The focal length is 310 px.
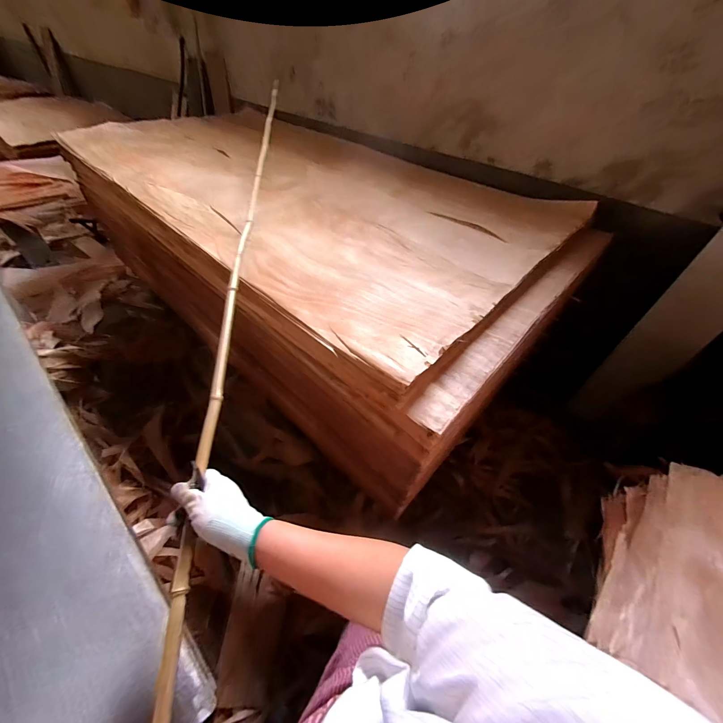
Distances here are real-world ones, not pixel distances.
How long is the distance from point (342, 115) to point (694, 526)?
267.9 cm

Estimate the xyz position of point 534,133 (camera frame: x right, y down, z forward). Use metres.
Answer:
(0.812, -1.070, 1.455)

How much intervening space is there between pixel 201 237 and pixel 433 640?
120.7 cm

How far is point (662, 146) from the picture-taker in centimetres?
122.7

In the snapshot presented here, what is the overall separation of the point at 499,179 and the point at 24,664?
2.24m

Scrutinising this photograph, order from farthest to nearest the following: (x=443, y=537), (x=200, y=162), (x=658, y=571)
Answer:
(x=200, y=162) > (x=443, y=537) > (x=658, y=571)

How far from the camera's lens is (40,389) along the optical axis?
2.673ft

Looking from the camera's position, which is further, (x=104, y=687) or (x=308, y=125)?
(x=308, y=125)

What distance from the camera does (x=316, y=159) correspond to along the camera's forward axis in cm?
169.9

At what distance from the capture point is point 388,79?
183.6cm

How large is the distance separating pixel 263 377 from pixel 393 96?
1.84 meters

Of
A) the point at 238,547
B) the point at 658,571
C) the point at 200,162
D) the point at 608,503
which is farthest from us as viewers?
the point at 200,162

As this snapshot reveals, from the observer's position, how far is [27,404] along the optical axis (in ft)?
2.55

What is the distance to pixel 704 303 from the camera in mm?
1255

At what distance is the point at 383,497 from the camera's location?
3.754ft

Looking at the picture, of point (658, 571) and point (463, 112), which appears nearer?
point (658, 571)

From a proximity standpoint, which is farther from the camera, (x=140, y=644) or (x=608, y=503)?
(x=608, y=503)

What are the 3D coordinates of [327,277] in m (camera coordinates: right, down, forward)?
(-0.102, -0.250, 0.926)

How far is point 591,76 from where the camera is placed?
1285 mm

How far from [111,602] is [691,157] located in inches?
84.19

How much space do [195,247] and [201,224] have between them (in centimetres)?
14.1

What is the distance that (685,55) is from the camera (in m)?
1.13

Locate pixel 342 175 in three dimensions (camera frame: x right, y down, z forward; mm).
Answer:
(-93, -887, 1483)
